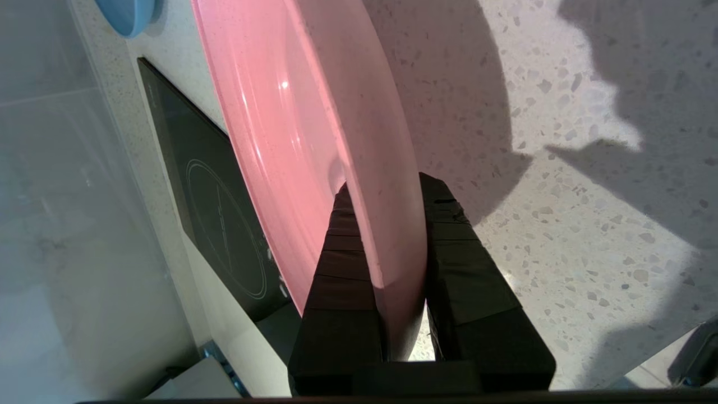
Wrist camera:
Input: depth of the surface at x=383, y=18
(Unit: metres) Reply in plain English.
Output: From the viewpoint of this photo, the surface at x=383, y=18 is 0.162 m away.
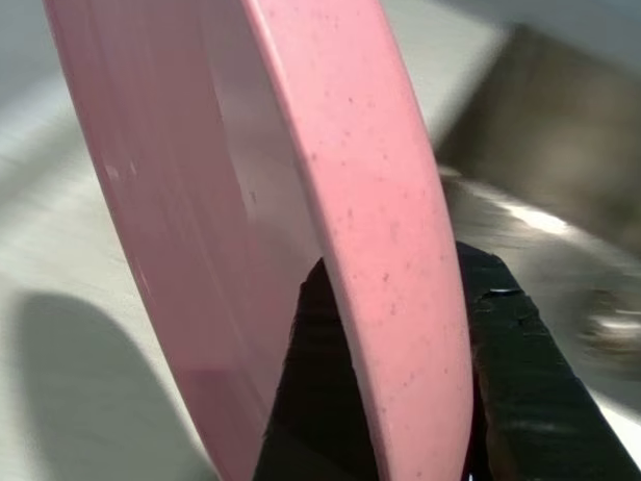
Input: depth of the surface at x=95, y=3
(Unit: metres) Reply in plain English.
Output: From the viewpoint of this photo, the surface at x=95, y=3 is 0.186 m away.
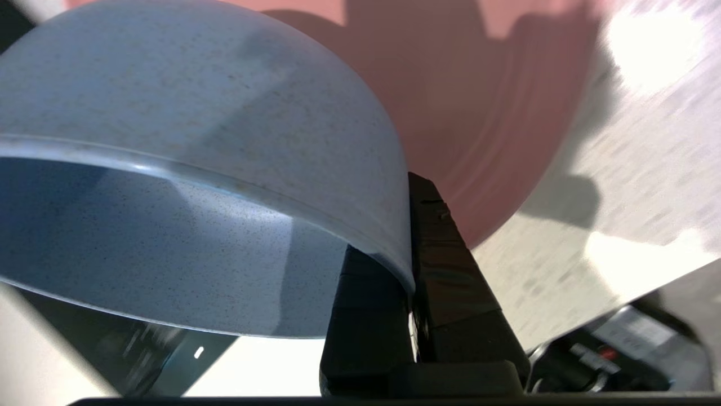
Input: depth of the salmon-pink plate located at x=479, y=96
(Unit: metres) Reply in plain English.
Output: From the viewpoint of this photo, the salmon-pink plate located at x=479, y=96 is 0.129 m away.
